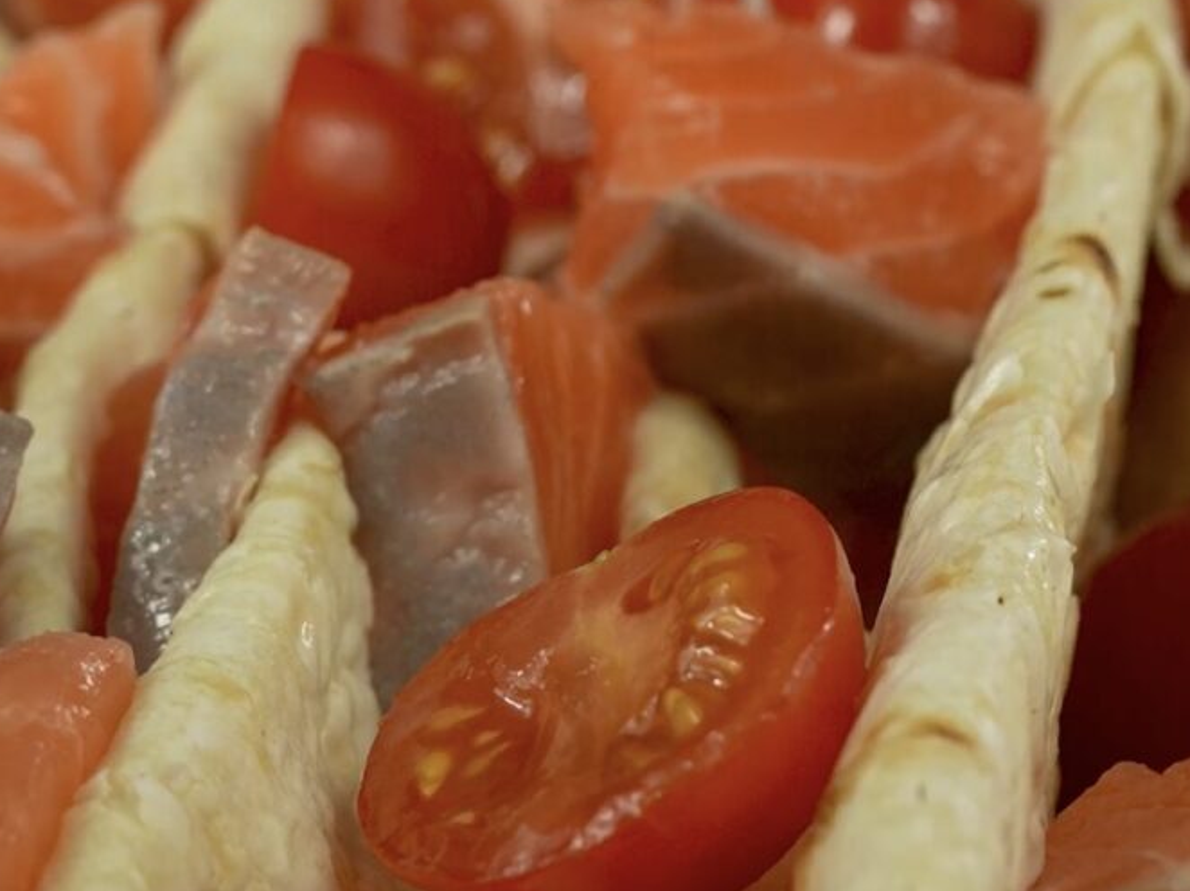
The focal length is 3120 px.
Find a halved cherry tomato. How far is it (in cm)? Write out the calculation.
Pixel: (628, 724)
Edge pixels: (396, 872), (849, 581)
Span in the image = √((849 − 396)² + (872 − 581)²) = 538 px
True span ≈ 2.8 cm
Distance = focal length × true span ÷ span in the image = 3120 × 2.8 ÷ 538 = 16.2 cm
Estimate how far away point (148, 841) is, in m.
0.156
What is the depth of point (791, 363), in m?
0.203
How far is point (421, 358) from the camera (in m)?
0.185
